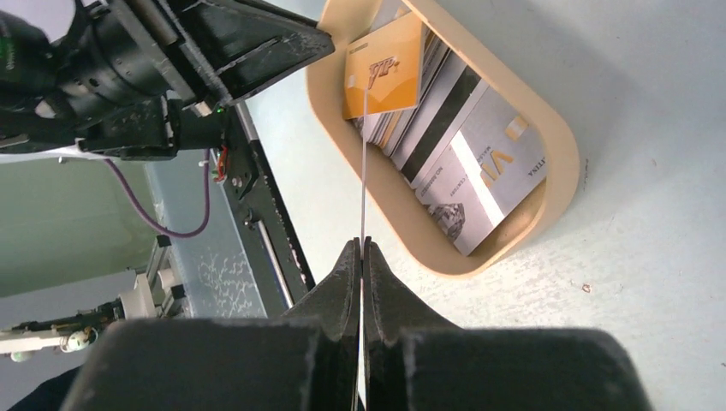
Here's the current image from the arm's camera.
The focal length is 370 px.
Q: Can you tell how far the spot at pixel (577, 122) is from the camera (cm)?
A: 17.6 cm
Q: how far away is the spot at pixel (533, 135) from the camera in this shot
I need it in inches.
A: 7.0 in
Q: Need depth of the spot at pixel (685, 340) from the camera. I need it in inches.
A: 6.2 in
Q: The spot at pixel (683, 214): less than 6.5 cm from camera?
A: no
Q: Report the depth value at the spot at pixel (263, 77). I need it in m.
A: 0.258 m
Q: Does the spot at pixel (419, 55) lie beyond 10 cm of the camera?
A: yes
